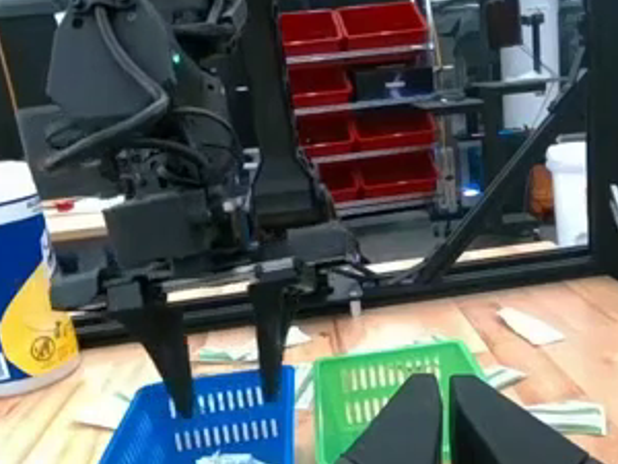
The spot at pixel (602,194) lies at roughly 73.7 centimeters from the camera.
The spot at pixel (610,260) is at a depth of 74.0 centimeters.
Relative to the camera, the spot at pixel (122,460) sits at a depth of 41.4 centimeters.
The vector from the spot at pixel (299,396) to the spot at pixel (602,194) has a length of 42.9 centimeters.
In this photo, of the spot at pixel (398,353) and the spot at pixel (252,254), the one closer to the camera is the spot at pixel (252,254).
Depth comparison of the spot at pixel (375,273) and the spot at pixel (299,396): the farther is the spot at pixel (375,273).
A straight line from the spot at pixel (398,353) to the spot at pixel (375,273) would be 31.4 centimeters long.
